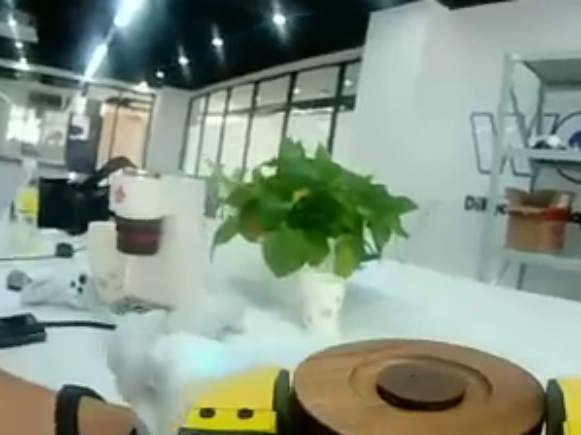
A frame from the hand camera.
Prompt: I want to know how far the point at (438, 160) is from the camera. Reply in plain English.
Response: Looking through the camera, the point at (438, 160) is about 9.6 ft away.

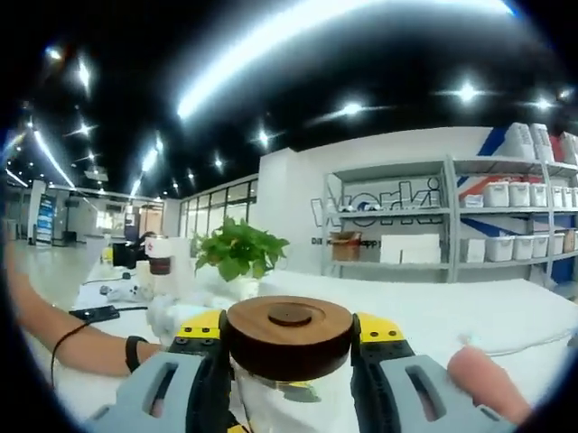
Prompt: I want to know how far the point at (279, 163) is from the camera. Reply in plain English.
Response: Looking through the camera, the point at (279, 163) is about 10.8 ft away.

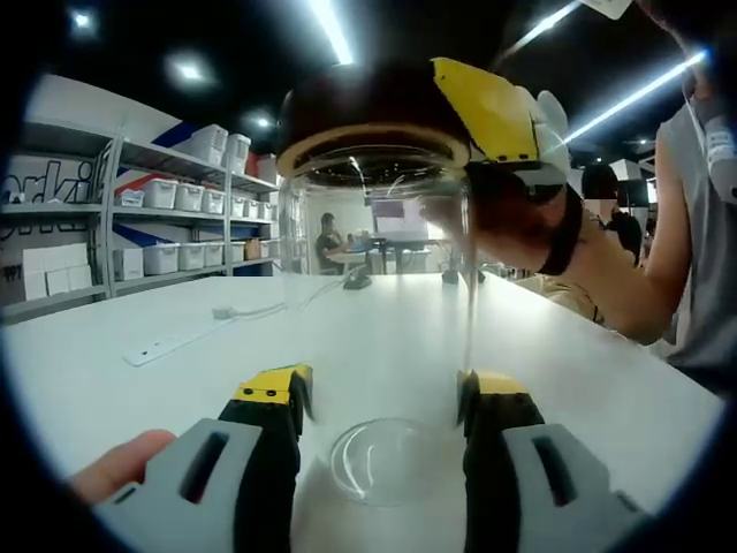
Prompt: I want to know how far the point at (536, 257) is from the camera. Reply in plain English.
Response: Looking through the camera, the point at (536, 257) is about 0.5 ft away.

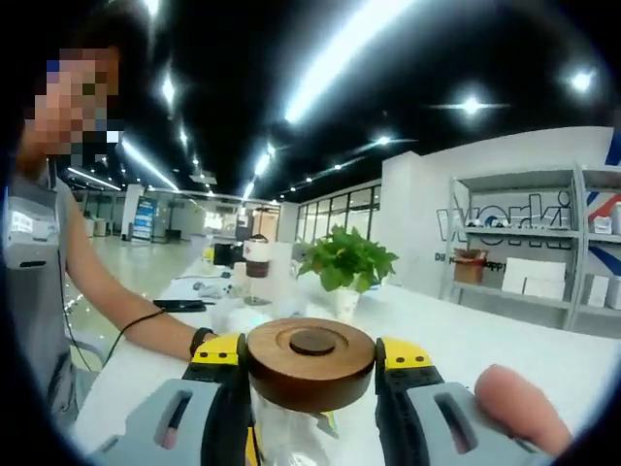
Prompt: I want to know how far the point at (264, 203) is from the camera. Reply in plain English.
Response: Looking through the camera, the point at (264, 203) is about 21.0 ft away.

